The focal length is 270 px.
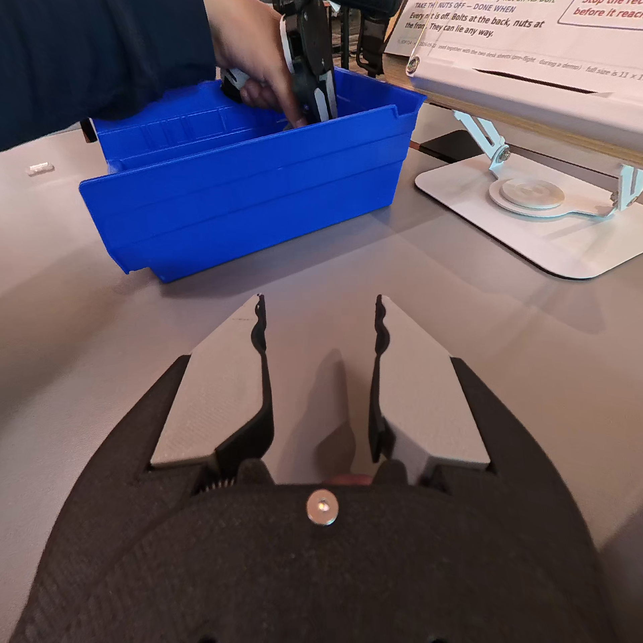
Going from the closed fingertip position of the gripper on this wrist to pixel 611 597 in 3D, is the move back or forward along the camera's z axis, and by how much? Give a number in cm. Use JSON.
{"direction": "back", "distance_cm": 3.5}

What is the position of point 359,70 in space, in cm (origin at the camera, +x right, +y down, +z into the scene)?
(51.0, -334.5, 359.0)

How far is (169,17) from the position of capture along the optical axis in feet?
0.730

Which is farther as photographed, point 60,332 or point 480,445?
point 60,332

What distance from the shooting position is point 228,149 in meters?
0.191

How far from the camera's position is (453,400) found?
76 millimetres

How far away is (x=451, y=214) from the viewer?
11.97 inches

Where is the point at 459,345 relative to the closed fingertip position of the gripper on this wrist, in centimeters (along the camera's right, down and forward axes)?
(10.2, 3.2, 4.7)

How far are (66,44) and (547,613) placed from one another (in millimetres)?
362

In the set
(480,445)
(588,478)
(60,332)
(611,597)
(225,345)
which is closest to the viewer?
(480,445)

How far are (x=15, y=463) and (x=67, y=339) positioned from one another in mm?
96

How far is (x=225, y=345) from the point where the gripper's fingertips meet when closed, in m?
0.070

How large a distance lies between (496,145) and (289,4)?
260 millimetres

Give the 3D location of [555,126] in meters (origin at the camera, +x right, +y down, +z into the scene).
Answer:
(0.152, -0.126, 0.175)

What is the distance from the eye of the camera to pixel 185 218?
214 millimetres

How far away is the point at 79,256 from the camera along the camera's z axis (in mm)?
294

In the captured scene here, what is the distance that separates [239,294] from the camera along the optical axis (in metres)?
0.245

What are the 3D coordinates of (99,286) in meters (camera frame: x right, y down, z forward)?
(-0.216, -0.034, 0.262)

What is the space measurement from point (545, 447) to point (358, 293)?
16.0 cm

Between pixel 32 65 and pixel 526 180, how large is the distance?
1.514 feet

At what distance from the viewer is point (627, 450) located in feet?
0.499

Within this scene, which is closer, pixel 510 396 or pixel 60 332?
pixel 510 396

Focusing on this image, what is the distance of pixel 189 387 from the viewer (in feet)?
0.260

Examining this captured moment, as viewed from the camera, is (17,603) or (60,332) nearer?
(17,603)

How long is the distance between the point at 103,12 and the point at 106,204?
15.4cm

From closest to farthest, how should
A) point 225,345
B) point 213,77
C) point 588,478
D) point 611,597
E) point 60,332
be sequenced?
point 225,345 < point 611,597 < point 588,478 < point 60,332 < point 213,77

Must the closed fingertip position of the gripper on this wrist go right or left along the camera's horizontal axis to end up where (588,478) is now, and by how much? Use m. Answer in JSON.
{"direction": "right", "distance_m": 0.144}
